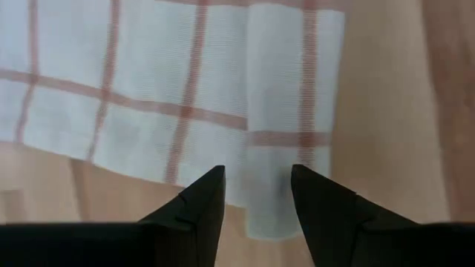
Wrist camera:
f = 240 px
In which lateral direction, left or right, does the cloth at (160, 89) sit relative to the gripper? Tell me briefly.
Left, judging by the image.
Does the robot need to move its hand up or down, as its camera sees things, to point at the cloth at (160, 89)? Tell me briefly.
Up in the wrist-cam view.
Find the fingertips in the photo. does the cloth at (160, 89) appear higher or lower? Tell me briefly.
In the photo, the cloth at (160, 89) appears higher than the fingertips.
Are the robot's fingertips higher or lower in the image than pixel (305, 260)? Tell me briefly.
The robot's fingertips are higher in the image.
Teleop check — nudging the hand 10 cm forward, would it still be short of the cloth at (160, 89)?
nope
